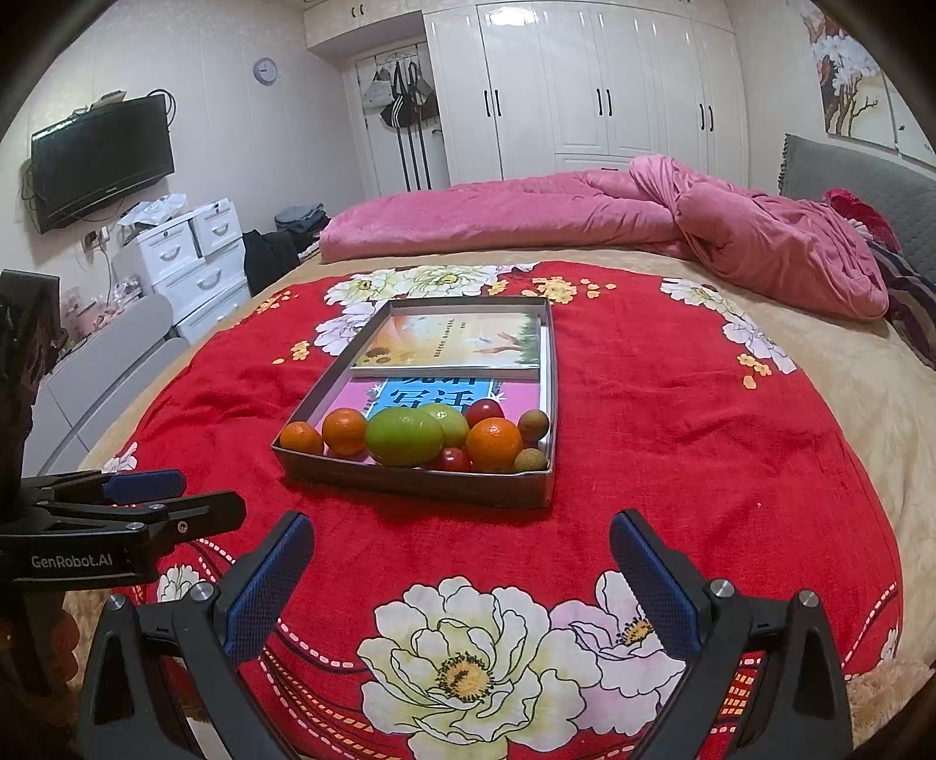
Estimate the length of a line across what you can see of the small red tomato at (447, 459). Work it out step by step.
Actual span ≈ 2.5 cm
Edge pixels: (433, 459), (469, 459)
Span in the image = 469 - 433 = 36 px
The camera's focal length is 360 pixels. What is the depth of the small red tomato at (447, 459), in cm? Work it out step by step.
Depth = focal length * actual span / span in the image = 360 * 2.5 / 36 = 25.0 cm
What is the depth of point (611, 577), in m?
0.181
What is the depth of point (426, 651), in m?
0.169
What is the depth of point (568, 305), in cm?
46.3
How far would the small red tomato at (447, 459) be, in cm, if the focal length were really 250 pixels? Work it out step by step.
Depth = focal length * actual span / span in the image = 250 * 2.5 / 36 = 17.4 cm
